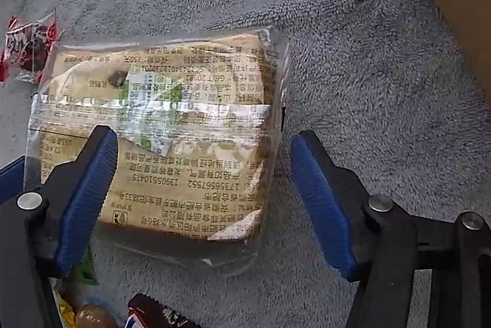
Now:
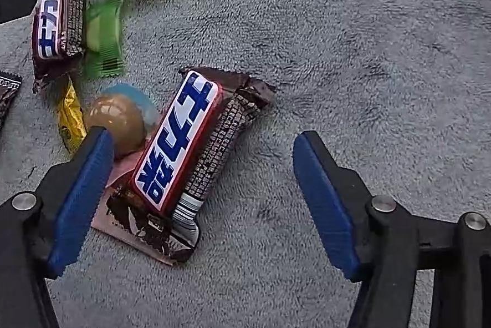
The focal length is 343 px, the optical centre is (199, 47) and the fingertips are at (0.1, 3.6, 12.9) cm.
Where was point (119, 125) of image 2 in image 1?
[97, 327]
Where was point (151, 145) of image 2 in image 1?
out of view
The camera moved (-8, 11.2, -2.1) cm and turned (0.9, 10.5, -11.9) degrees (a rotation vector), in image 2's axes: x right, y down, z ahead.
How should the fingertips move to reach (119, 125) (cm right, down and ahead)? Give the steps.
Same point in image 1: (97, 327)
Lens distortion: too large to triangulate
Estimated depth ≈ 14.1 cm
Right of the camera ≈ -3.4 cm
Down from the camera ≈ 3.4 cm
From the fingertips = (right, down, depth) - fingertips = (-3.4, 3.4, 14.1) - (0.1, 3.6, 12.9) = (-3.5, -0.2, 1.2) cm
Between the fingers? maybe
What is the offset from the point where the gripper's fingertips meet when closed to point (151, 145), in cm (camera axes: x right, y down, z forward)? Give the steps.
Same point in image 1: out of view, so can't triangulate
Estimated depth ≈ 12.8 cm
Right of the camera ≈ -1.9 cm
Down from the camera ≈ 3.8 cm
From the fingertips = (right, down, depth) - fingertips = (-1.9, 3.8, 12.8) - (0.1, 3.6, 12.9) = (-2.0, 0.2, -0.1) cm
Between the fingers? yes
